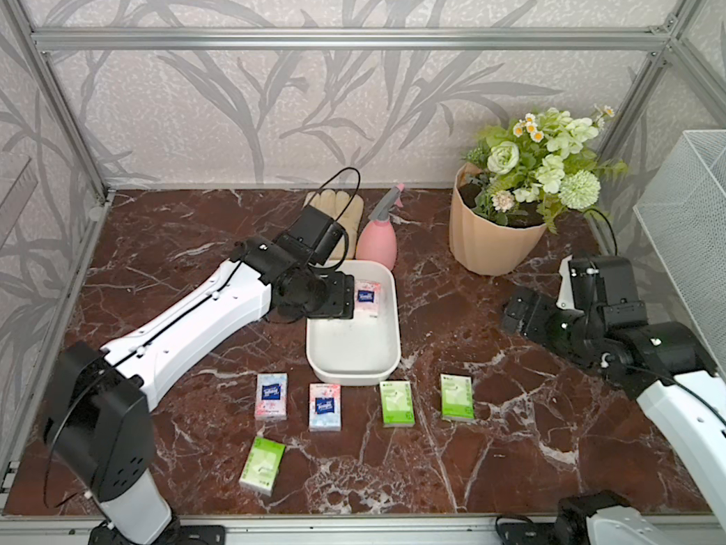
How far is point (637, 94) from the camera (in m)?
1.045
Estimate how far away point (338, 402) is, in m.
0.874
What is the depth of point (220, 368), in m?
0.933
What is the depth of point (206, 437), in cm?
86.1
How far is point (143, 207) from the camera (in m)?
1.200
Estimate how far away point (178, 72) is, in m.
1.039
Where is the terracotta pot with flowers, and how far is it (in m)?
(522, 177), 0.875 m
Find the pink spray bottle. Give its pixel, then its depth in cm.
(377, 237), 98.9 cm
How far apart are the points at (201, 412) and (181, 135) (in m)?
0.605
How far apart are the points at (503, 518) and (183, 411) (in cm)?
53.9
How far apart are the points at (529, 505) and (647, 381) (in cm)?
41.5
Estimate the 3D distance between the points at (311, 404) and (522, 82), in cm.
76.7
